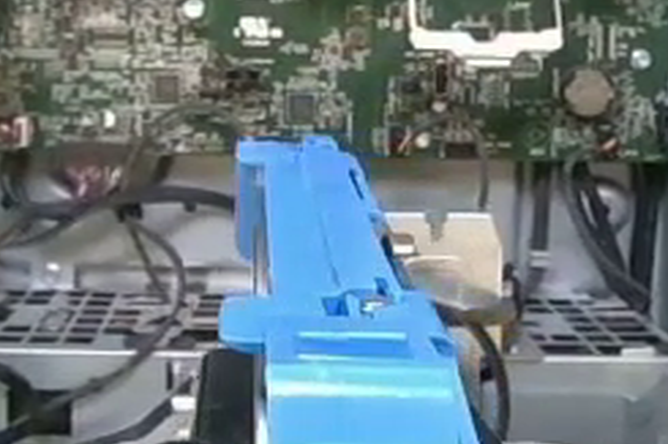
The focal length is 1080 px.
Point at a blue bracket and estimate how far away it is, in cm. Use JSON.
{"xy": [369, 431], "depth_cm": 10.6}
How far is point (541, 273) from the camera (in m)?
0.498
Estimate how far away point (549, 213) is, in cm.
49.9
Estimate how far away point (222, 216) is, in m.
0.493
